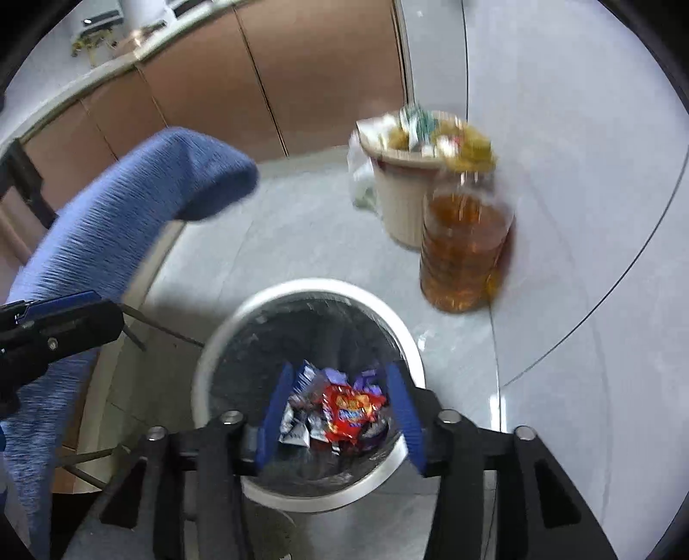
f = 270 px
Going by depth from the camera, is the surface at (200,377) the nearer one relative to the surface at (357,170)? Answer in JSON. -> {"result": true}
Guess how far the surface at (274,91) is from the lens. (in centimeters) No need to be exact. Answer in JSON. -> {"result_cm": 65}
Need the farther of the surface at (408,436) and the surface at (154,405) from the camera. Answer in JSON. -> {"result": "surface at (154,405)"}
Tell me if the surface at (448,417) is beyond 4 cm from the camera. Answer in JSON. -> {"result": true}
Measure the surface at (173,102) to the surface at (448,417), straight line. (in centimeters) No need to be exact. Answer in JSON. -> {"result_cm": 118}
